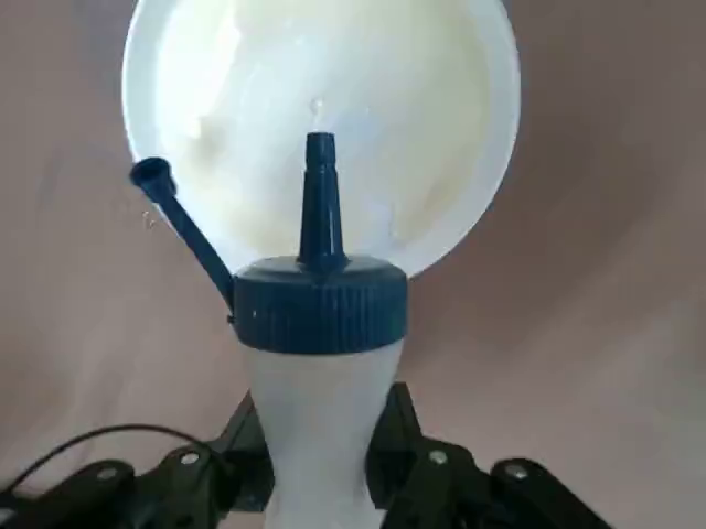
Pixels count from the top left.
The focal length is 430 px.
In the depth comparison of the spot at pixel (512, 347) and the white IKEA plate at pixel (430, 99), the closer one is the white IKEA plate at pixel (430, 99).
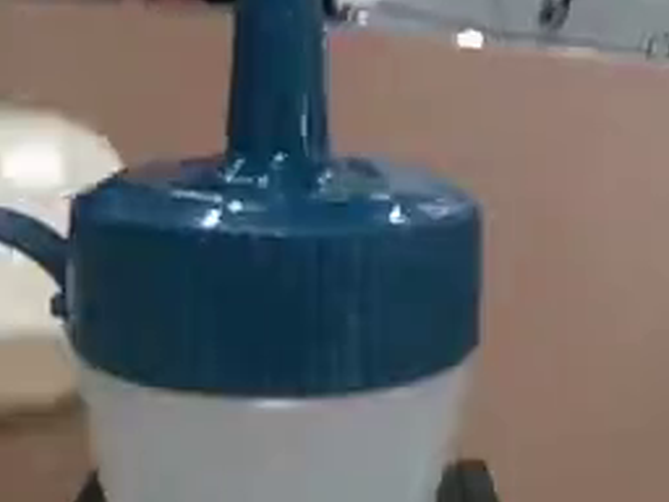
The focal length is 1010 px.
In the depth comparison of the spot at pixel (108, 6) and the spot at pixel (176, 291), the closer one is the spot at pixel (176, 291).
